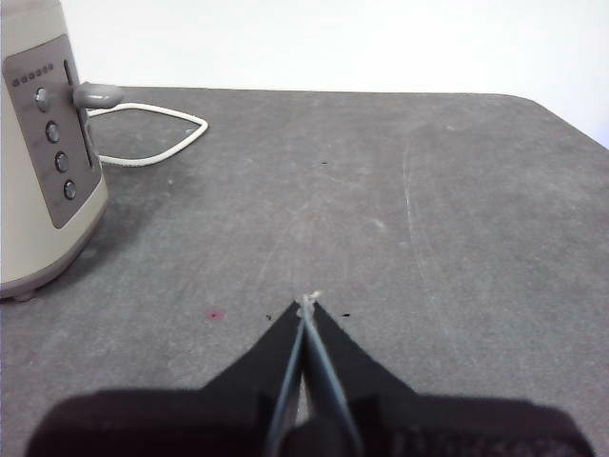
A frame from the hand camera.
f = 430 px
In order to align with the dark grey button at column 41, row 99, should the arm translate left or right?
That's left.

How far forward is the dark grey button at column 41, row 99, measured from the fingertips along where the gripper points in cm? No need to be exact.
Approx. 16 cm.

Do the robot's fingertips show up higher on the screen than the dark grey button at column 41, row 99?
No.

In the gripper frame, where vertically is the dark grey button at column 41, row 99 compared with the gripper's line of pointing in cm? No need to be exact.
The dark grey button at column 41, row 99 is 5 cm up.

